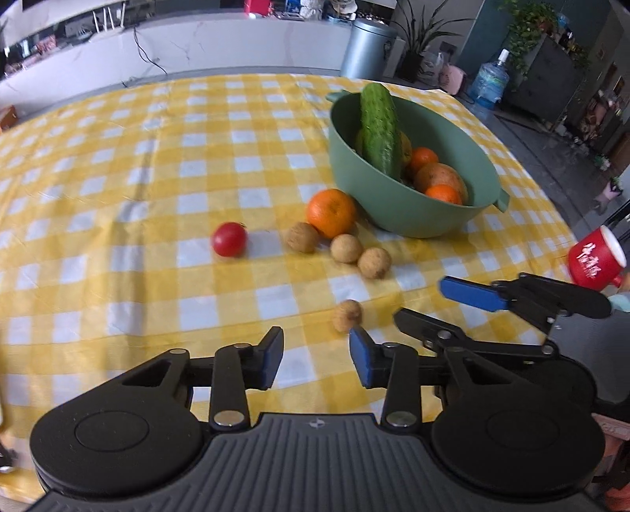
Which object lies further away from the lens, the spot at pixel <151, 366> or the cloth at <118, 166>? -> The cloth at <118, 166> sits farther back.
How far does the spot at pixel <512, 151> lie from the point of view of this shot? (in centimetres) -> It's 154.3 cm away.
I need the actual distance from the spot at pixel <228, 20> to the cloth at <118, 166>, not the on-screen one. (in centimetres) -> Estimated: 142.6 cm.
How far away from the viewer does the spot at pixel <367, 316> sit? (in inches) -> Looks like 9.3 in.
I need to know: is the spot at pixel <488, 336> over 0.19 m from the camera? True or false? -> true
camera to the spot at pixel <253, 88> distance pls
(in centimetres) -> Looks like 41.8 cm.
